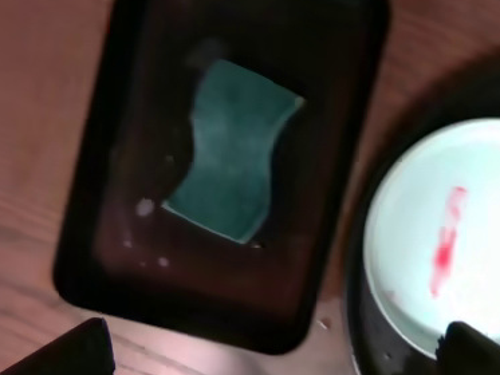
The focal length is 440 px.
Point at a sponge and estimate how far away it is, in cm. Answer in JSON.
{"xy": [233, 149], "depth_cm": 30.9}
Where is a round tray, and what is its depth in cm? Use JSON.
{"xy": [382, 351], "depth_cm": 34.0}
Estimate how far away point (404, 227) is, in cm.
33.2
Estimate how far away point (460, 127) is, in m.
0.315
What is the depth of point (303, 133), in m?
0.335
